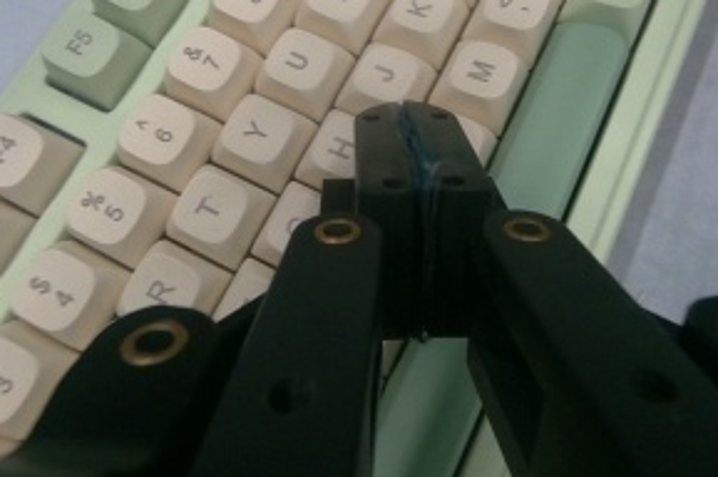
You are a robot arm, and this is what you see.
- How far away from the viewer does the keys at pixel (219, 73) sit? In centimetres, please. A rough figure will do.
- I'd say 12 cm.
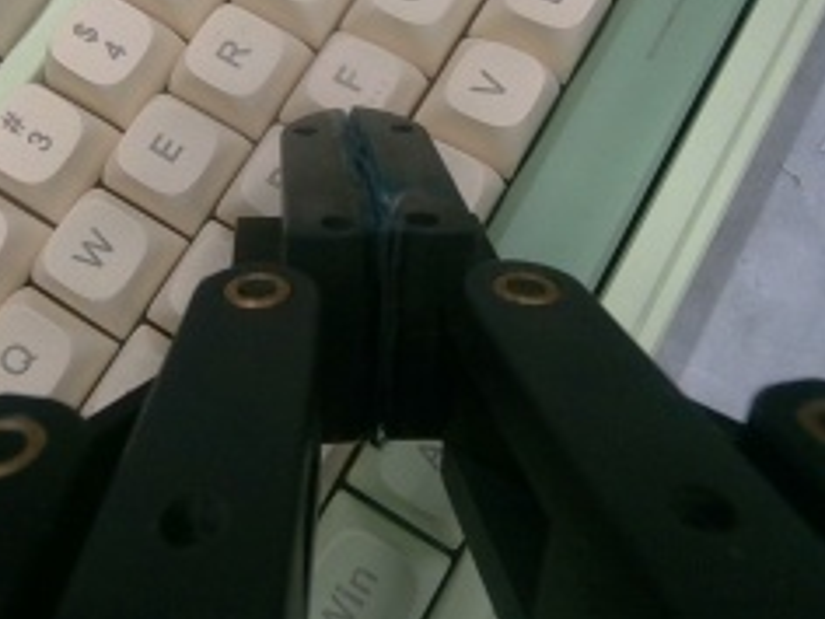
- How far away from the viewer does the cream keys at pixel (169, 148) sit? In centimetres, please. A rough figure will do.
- I'd say 12 cm.
